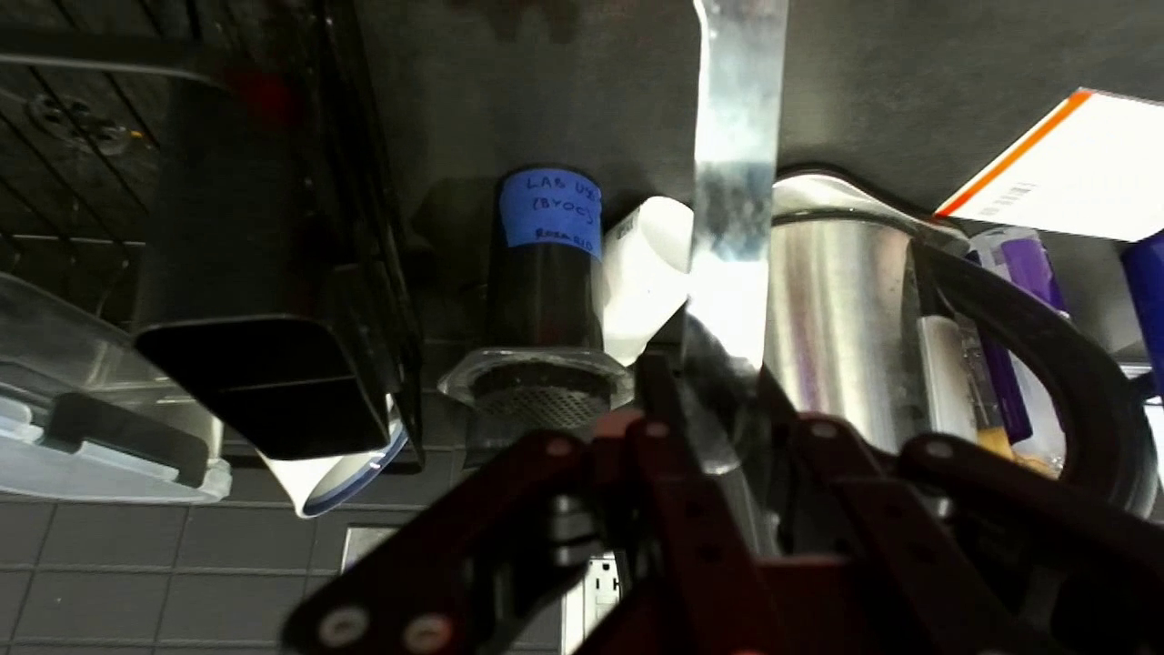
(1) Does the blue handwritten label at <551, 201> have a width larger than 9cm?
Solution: No.
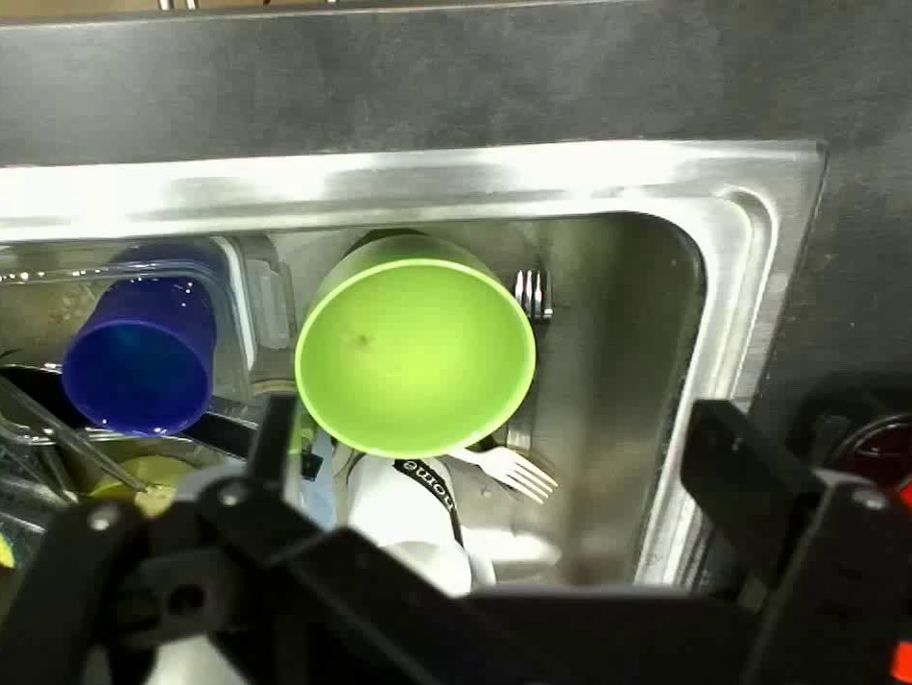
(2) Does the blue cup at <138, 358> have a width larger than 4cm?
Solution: Yes.
